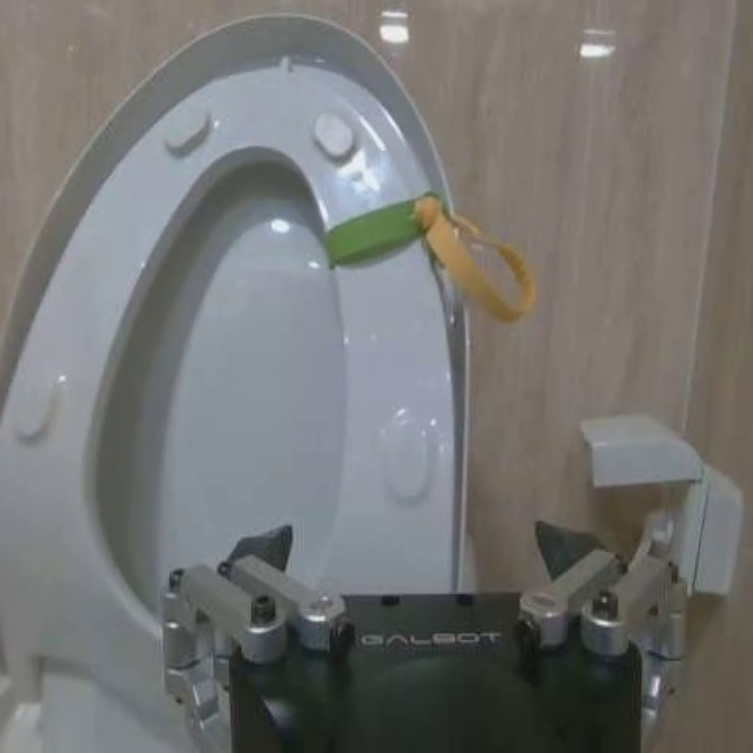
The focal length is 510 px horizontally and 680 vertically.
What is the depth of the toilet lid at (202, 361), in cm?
40.1
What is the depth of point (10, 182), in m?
0.75
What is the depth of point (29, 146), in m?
0.74
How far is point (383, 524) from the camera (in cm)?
34.3
